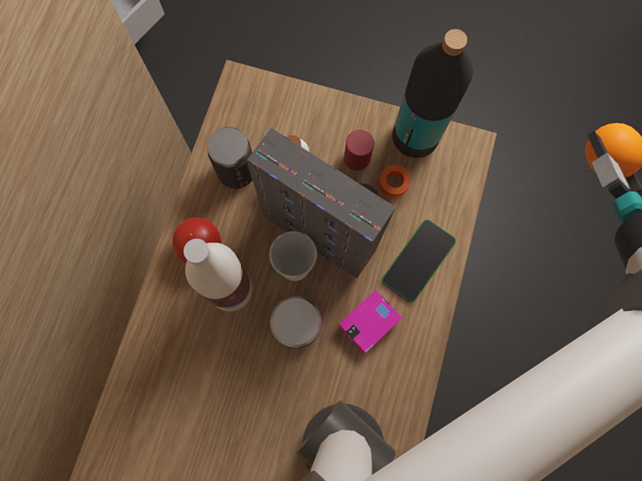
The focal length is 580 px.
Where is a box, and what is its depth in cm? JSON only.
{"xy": [370, 321], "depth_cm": 95.9}
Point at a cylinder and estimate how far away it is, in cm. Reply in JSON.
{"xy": [358, 150], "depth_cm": 98.5}
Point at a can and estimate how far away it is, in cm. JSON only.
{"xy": [295, 322], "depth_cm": 95.0}
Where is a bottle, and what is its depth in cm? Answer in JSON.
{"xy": [432, 95], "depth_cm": 83.7}
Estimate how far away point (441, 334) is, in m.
0.983
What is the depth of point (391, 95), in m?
1.939
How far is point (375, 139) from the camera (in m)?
1.068
